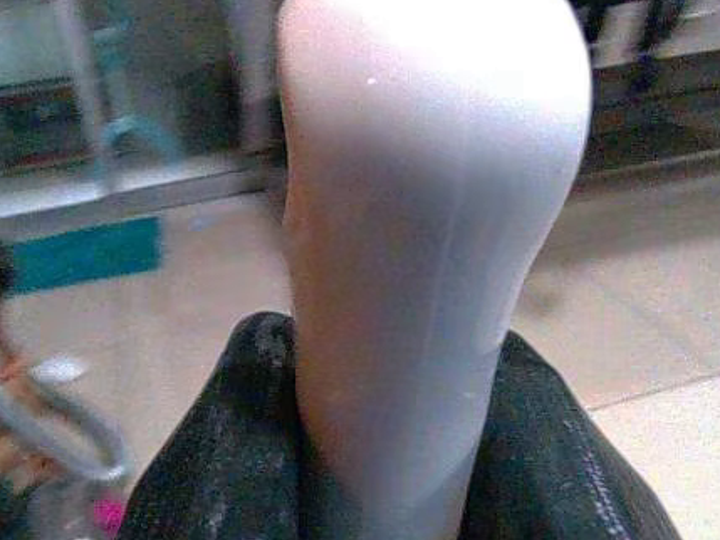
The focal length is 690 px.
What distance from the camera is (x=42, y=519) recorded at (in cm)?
69.0

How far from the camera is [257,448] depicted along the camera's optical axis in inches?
2.41

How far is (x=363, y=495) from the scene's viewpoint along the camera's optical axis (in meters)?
0.07

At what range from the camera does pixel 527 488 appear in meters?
0.06

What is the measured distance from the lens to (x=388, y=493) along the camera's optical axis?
0.07m

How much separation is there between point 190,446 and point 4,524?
75.1 centimetres

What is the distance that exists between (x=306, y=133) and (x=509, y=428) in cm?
3.3

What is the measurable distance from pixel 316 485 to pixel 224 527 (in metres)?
0.01

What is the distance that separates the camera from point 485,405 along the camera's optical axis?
6.6 cm

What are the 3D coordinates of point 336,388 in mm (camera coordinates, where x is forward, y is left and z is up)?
(61, 2, -11)

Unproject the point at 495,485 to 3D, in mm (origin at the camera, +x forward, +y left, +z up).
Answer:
(63, -12, -20)

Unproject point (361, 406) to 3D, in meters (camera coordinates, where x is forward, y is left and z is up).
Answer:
(0.061, 0.000, -0.012)

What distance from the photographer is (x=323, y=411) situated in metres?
0.06

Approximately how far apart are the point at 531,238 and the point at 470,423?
1.8 cm

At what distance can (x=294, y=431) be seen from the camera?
0.214ft

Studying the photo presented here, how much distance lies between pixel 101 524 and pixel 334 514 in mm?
765

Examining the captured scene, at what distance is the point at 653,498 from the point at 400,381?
2.5 centimetres

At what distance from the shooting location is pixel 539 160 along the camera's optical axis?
2.30 inches
